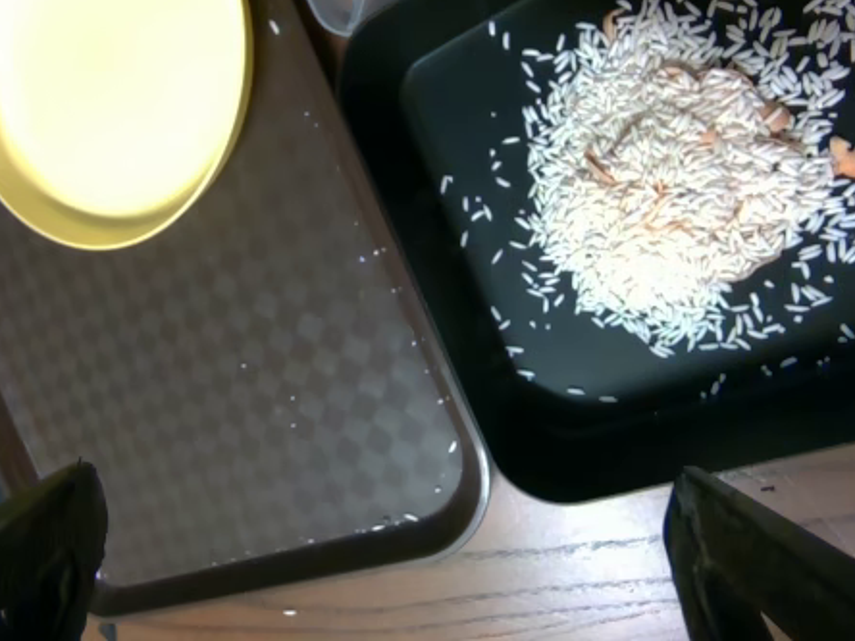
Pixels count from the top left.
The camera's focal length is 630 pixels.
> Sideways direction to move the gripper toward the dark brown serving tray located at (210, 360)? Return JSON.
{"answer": "left"}
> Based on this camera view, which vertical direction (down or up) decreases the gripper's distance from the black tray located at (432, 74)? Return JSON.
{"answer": "up"}
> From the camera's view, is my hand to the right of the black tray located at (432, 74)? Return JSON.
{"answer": false}
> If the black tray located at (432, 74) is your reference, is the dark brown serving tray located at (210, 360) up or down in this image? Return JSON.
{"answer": "down"}
